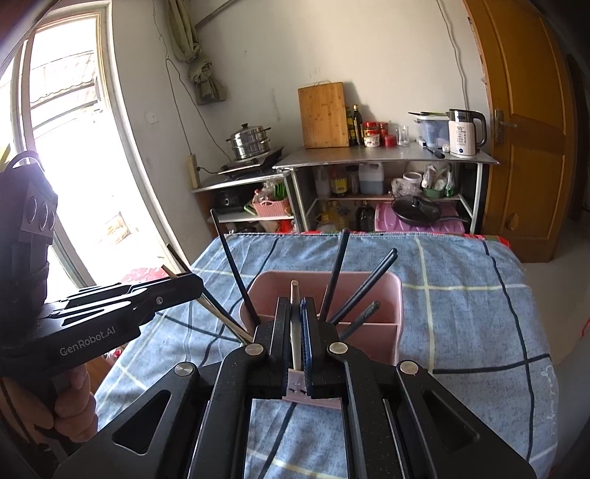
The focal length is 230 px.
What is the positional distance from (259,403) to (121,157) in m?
1.492

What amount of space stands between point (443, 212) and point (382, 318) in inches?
48.67

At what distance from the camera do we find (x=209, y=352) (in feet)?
1.055

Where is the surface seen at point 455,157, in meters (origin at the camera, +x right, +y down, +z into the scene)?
(0.768, -0.424, 0.809)

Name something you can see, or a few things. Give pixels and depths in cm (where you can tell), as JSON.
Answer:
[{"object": "white chopstick", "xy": [295, 331]}, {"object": "window", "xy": [70, 147]}, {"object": "pink divided utensil holder", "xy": [385, 307], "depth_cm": 20.8}]

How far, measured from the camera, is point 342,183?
1412 millimetres

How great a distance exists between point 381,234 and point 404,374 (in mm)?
451

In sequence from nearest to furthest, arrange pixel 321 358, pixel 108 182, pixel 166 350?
pixel 321 358
pixel 166 350
pixel 108 182

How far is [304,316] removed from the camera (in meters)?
0.102

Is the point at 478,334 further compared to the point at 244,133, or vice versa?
the point at 244,133

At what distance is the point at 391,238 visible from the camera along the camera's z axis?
1.491 ft

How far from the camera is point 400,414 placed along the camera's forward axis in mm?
52

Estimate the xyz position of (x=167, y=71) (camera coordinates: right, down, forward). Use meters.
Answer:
(-0.849, -1.184, 0.998)

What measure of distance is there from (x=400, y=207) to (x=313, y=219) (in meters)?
0.553

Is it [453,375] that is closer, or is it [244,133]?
[453,375]

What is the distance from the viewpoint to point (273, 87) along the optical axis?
1285 mm

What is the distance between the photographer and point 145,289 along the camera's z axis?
0.374 feet

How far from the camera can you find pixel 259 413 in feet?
0.746
